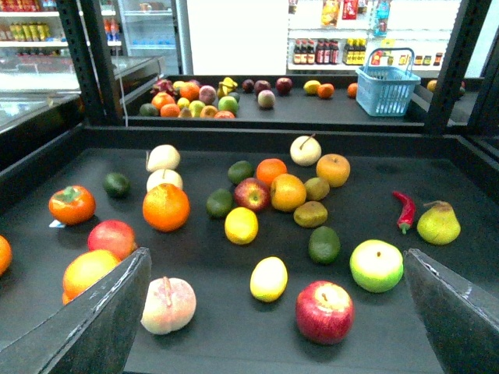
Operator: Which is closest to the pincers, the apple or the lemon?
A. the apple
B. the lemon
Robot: A
